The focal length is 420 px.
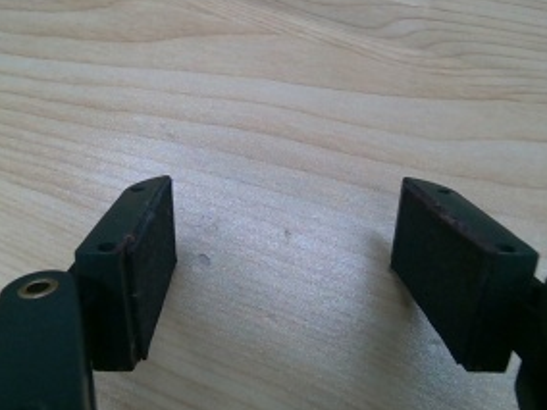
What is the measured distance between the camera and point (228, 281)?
0.372 feet

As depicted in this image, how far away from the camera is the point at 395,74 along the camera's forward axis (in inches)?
5.84

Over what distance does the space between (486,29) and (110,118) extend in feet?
0.46

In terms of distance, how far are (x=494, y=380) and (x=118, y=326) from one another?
0.286 feet

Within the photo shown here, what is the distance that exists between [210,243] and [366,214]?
0.05 metres

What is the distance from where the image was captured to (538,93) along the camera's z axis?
14.6cm

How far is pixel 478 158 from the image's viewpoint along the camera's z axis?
134 millimetres

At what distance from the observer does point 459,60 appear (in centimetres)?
15.2

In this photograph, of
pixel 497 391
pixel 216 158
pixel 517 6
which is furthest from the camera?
pixel 517 6

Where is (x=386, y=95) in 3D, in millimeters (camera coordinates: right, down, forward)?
(38, -38, 144)

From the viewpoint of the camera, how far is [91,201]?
0.12 metres

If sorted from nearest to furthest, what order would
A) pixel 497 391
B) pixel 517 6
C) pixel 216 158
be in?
1. pixel 497 391
2. pixel 216 158
3. pixel 517 6

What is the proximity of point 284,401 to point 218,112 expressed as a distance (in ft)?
0.29

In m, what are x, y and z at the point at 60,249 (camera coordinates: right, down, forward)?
(-0.060, 0.013, 0.116)

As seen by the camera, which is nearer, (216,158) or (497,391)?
(497,391)

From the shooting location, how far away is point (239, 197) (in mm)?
125

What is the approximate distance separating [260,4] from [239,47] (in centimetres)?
2.4

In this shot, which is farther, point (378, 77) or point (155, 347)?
point (378, 77)

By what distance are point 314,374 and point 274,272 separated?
0.090 feet

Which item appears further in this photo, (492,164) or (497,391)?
(492,164)

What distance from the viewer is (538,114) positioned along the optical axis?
14.2 cm

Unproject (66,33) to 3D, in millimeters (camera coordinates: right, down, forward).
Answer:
(-79, -66, 154)

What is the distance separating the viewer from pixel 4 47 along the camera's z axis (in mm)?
150
